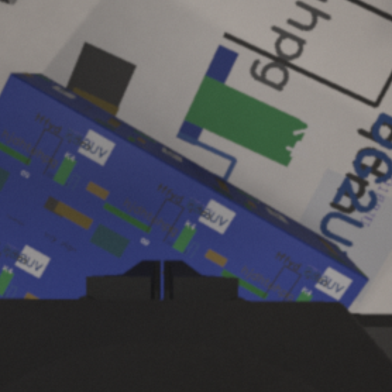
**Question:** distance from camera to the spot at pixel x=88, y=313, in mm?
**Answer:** 91 mm.

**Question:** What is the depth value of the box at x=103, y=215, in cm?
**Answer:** 19.4 cm.

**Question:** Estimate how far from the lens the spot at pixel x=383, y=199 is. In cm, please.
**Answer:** 24.3 cm.

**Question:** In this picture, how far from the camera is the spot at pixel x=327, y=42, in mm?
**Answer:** 222 mm.

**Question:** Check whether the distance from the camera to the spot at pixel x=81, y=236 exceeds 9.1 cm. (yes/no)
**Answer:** Yes.

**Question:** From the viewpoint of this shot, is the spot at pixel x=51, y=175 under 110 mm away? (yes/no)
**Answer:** No.

